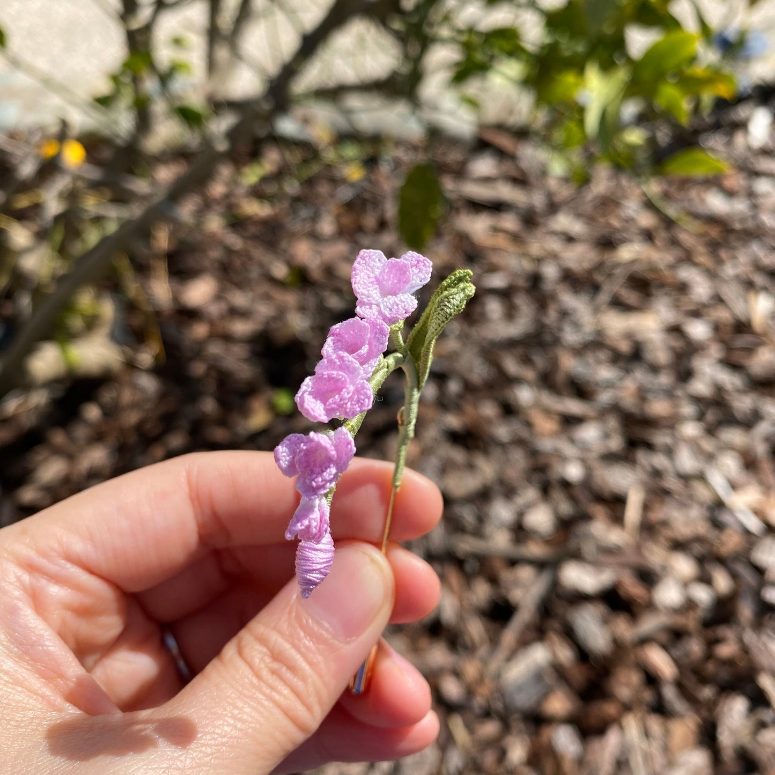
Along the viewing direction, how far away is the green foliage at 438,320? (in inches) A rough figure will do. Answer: Relative to the camera, the green foliage at 438,320 sits at a depth of 7 in.
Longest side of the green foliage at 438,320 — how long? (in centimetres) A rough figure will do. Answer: Based on the photo, the length of the green foliage at 438,320 is estimated at 2 cm.
